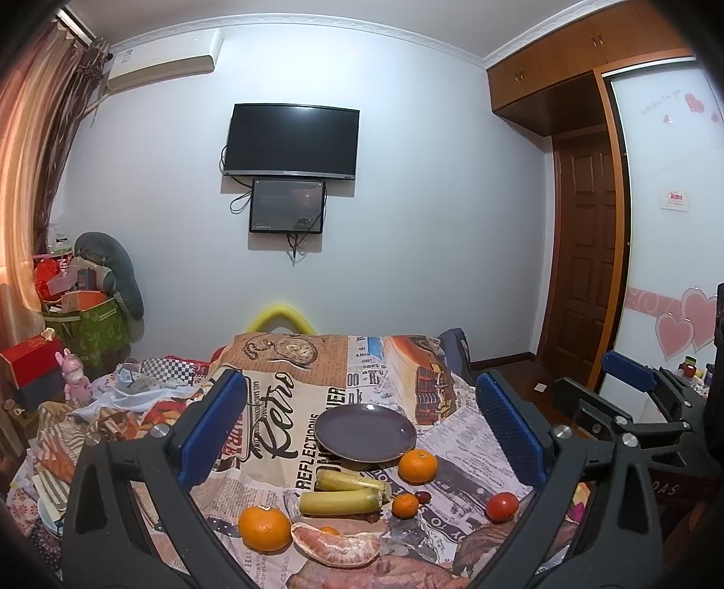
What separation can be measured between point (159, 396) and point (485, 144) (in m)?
2.272

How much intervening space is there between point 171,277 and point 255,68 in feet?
4.462

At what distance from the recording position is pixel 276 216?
1.363 metres

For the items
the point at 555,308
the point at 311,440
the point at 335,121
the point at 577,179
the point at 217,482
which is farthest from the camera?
the point at 555,308

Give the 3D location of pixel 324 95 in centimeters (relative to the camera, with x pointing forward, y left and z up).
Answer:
(135.6, 22.8, 117.3)

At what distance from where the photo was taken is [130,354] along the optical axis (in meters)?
1.300

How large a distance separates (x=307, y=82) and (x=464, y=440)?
6.057 ft

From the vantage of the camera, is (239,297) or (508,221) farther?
(508,221)

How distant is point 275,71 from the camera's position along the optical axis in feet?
4.067

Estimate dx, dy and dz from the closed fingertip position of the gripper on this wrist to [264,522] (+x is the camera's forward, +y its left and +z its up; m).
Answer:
(0.095, 0.114, -0.233)

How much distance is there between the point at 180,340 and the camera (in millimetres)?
1397

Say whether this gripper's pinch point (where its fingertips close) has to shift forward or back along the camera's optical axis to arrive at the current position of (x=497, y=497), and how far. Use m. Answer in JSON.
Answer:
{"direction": "forward", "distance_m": 0.166}

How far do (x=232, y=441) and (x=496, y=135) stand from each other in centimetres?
230.1

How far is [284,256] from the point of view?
4.890ft

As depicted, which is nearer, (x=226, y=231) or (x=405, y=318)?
(x=226, y=231)

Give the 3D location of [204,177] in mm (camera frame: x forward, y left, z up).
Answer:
(1281, 886, 636)

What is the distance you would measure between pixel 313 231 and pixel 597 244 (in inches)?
78.37

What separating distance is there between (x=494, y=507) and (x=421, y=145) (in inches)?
70.70

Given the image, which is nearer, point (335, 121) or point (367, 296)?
point (335, 121)

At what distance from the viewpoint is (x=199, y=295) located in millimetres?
1390

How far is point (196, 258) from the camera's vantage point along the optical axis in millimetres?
1353

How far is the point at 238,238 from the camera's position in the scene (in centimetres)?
140.2

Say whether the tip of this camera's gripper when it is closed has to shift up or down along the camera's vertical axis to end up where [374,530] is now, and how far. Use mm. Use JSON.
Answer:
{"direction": "down", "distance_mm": 278}

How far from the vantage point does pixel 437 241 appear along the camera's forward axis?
5.620 feet

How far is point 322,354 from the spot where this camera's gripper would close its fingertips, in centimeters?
70.5

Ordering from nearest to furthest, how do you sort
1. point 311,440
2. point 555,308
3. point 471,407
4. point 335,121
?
1. point 311,440
2. point 471,407
3. point 335,121
4. point 555,308

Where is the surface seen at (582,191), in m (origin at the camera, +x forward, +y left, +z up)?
(1.565, -1.710, 0.777)
